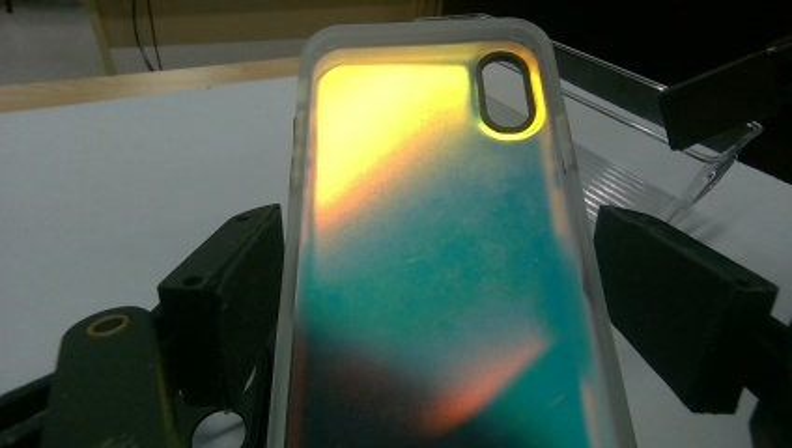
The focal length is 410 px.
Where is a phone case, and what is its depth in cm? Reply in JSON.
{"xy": [443, 350], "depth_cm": 7.7}
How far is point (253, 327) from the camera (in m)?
0.079
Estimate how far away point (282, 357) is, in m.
0.078
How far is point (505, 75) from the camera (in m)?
0.105
